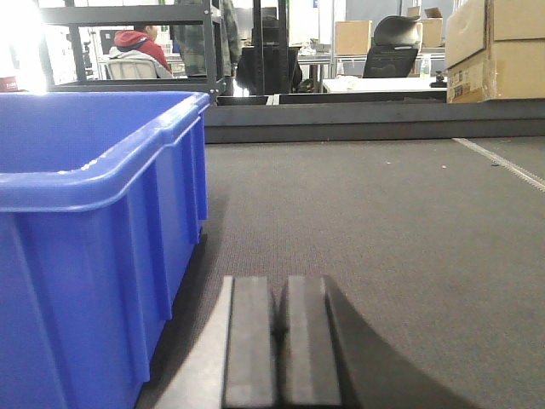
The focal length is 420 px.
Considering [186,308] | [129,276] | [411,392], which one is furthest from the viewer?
[186,308]

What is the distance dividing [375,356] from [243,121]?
87.8 centimetres

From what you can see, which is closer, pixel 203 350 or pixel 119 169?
pixel 203 350

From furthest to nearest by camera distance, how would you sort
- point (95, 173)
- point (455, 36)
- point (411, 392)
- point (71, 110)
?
point (455, 36)
point (71, 110)
point (95, 173)
point (411, 392)

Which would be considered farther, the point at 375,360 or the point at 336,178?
the point at 336,178

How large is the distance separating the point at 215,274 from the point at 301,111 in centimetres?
56.5

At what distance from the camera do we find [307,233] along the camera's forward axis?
1.714ft

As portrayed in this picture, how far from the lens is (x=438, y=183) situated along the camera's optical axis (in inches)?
26.72

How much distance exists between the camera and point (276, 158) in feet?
2.760

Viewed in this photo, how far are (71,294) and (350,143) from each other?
2.570ft

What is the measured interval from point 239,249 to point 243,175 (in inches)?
11.09

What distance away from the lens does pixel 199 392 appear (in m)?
0.073

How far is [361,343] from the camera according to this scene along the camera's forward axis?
0.083 m

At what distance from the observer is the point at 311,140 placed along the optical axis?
37.78 inches

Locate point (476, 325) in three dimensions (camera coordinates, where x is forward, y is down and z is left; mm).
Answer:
(351, 112, -168)

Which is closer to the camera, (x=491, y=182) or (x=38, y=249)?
(x=38, y=249)

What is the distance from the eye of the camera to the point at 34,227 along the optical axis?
205 millimetres

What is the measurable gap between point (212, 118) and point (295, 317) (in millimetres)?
868

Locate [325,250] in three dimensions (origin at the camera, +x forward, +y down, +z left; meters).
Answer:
(0.479, 0.069, -0.060)

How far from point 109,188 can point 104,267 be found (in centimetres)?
5.0

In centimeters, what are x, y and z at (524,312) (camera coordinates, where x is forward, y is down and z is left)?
(36.5, 10.5, -21.7)

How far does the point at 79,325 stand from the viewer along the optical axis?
0.742 ft

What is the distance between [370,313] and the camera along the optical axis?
14.61 inches
